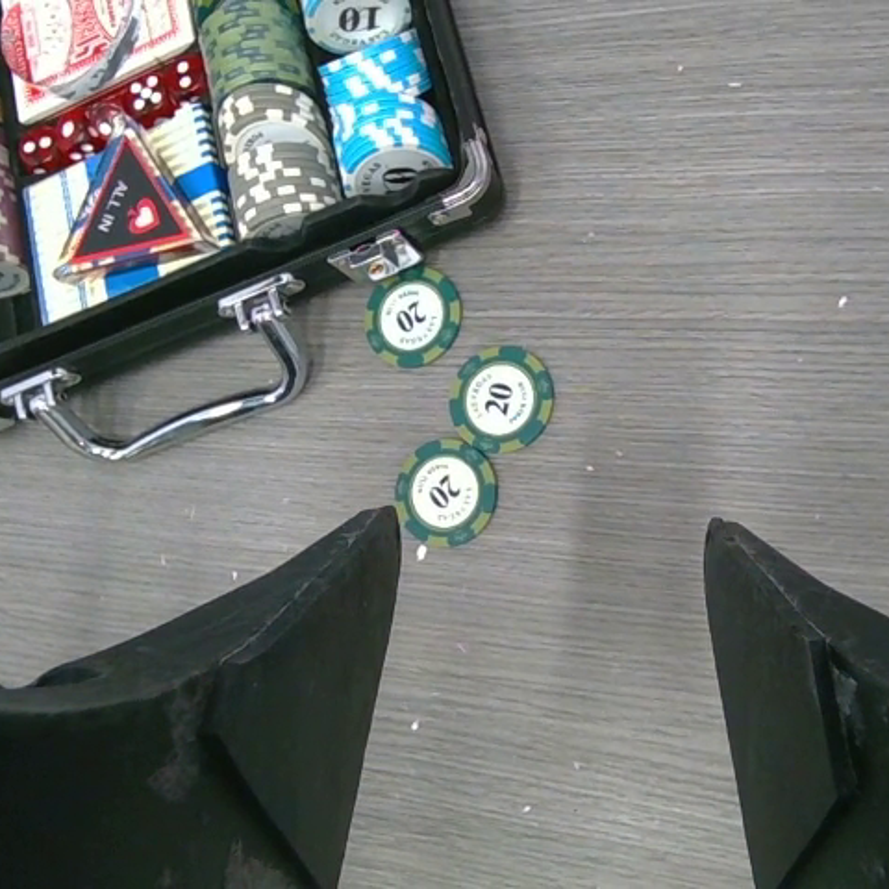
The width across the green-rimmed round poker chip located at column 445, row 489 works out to four centimetres.
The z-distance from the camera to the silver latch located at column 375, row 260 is twenty-nine centimetres.
